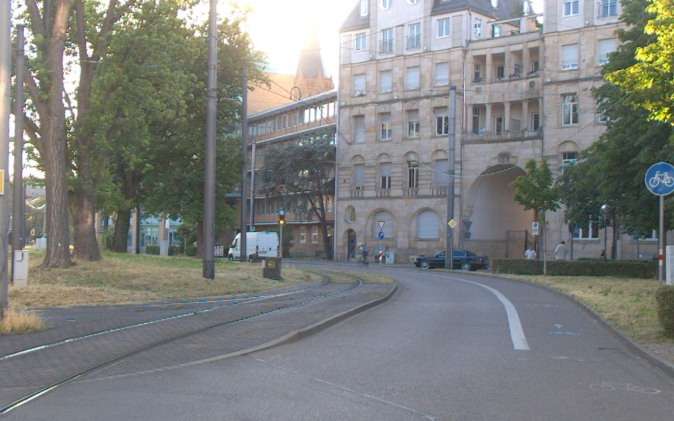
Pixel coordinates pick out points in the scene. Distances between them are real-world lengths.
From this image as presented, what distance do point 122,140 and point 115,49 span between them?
3.47m

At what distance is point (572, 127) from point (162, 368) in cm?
6384

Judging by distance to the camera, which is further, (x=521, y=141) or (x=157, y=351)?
(x=521, y=141)

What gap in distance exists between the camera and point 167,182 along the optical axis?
56733 mm

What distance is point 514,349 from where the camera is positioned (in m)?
16.1

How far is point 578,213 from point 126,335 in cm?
3975

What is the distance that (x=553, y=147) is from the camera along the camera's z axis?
73.0 m

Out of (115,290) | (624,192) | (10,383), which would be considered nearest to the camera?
(10,383)

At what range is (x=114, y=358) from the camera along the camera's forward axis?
42.2 feet

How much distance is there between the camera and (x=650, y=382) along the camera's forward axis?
40.5 ft

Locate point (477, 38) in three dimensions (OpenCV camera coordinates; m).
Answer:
(11.66, -13.63, 80.10)

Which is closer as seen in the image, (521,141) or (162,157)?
(162,157)

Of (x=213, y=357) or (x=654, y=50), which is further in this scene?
(x=654, y=50)

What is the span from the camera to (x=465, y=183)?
78.2m

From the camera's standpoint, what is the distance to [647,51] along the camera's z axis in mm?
18990

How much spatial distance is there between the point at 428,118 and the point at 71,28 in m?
49.8

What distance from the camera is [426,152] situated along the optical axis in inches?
3170

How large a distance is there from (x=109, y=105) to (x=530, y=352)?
81.2ft

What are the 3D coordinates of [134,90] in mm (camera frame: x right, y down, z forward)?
(-7345, -4148, 34038)

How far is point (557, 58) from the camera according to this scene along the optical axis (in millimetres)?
73124

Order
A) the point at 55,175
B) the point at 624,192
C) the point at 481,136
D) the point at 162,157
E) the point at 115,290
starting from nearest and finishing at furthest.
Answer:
the point at 115,290 → the point at 55,175 → the point at 624,192 → the point at 162,157 → the point at 481,136

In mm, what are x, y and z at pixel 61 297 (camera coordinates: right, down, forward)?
(-6713, 2019, 22742)

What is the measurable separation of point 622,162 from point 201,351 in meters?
32.8
